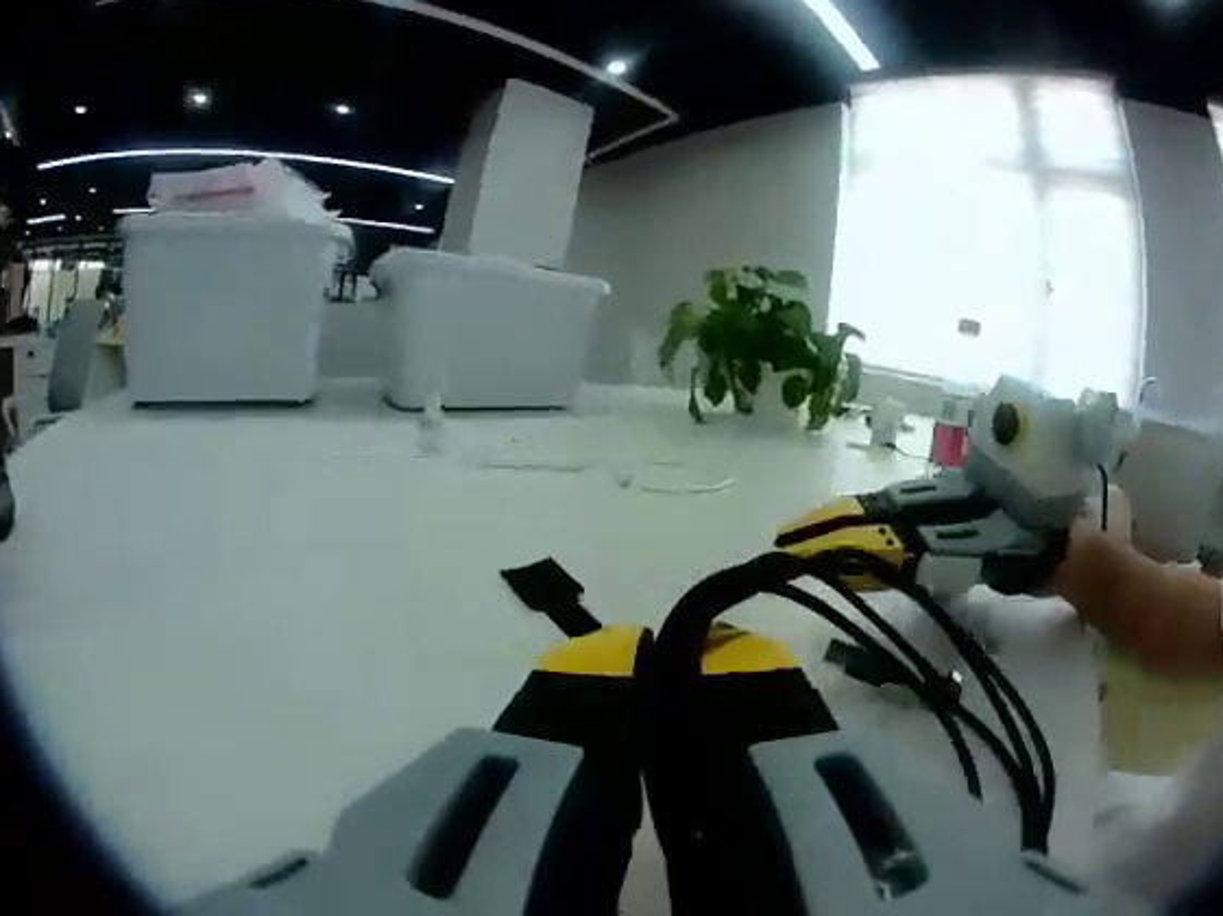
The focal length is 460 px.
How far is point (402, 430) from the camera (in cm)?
51.3
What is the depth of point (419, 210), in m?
4.512
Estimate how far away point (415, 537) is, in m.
0.266
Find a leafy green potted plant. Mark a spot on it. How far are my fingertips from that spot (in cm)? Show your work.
Where the fingertips would meet: pixel (661, 578), depth ≈ 12.4 cm
Leafy green potted plant: pixel (759, 339), depth ≈ 83.0 cm
Ahead = object depth − fingertip depth = 83.0 − 12.4 = 70.6 cm
Right of the fingertips ≈ 16.7 cm
Down from the fingertips ≈ -16.4 cm
Total distance = √(ahead² + right² + down²) = √(70.6² + 16.7² + (-16.4)²) = 74.4 cm
